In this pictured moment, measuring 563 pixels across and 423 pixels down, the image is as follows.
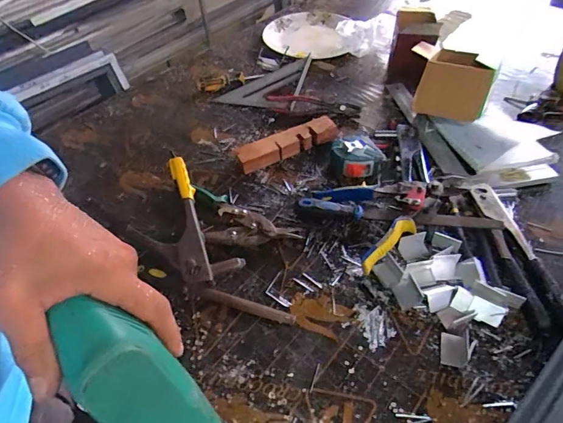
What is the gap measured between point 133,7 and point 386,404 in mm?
1718

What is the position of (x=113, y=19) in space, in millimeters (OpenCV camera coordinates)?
(-671, -765, 1593)

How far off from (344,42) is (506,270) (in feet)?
2.265

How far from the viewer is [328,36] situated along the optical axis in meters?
1.047

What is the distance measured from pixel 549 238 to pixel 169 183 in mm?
615

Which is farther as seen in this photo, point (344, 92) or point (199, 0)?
point (199, 0)

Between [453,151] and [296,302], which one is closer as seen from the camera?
[296,302]

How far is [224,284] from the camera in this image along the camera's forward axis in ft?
1.816

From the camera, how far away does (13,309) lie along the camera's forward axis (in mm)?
246

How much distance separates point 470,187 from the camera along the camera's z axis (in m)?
0.634

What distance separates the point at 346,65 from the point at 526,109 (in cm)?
39.3

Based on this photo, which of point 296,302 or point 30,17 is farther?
point 30,17

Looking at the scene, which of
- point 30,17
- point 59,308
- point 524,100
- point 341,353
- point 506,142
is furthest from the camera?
point 30,17

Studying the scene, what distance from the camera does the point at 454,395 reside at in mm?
453

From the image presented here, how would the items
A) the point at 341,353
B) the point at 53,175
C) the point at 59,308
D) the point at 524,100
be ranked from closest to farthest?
the point at 59,308 < the point at 53,175 < the point at 341,353 < the point at 524,100

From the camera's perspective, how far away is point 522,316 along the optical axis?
1.663 ft

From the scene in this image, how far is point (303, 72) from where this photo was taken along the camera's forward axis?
88.1cm

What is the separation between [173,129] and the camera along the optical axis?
798mm

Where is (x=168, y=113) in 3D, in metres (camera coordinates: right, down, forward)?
(-0.236, -0.203, 0.829)

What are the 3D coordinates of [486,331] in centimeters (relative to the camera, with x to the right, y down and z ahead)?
(25.8, 15.1, 50.2)

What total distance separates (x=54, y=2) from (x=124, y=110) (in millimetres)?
827

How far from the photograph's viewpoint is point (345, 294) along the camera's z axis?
541 mm

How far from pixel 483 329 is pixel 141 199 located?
0.562 meters
